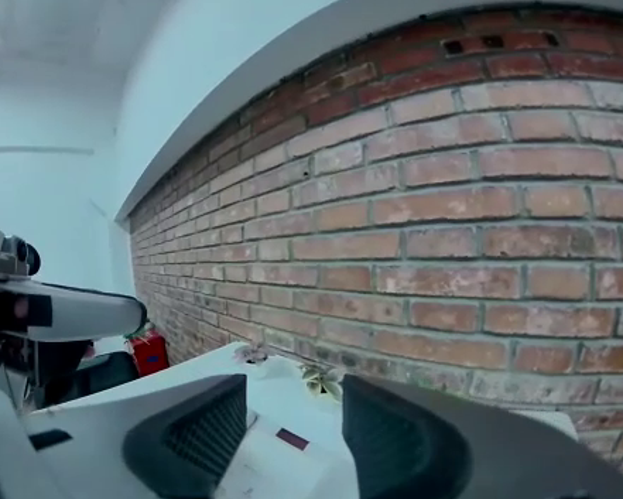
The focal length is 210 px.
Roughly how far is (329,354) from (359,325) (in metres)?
0.100

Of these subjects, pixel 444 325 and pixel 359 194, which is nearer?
pixel 444 325

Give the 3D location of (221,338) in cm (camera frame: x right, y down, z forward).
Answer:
(-31.6, 31.1, 66.7)

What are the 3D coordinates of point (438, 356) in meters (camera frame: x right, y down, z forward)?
(0.214, 0.173, 0.302)

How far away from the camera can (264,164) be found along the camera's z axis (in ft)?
1.700

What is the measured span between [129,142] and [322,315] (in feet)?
4.942

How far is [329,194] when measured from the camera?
0.418 metres

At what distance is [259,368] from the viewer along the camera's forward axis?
0.380 metres

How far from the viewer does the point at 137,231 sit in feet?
4.339

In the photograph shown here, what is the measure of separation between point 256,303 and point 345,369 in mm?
287

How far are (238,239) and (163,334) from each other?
1031 millimetres

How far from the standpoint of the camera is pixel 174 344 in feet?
3.193

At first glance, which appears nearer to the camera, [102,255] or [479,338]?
[479,338]

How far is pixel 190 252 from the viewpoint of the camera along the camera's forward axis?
2.542ft

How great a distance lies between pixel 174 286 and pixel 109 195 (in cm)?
142.3

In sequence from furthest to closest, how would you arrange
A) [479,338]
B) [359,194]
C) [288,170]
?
[288,170]
[359,194]
[479,338]

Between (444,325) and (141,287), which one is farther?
(141,287)

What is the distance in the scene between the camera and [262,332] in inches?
21.22

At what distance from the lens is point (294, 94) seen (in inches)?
18.07

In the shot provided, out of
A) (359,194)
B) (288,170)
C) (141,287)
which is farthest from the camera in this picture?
(141,287)

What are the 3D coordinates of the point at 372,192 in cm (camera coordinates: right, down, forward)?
(10.8, -10.1, 37.1)

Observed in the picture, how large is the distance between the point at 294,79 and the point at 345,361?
65.7 cm

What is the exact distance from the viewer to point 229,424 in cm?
7.1
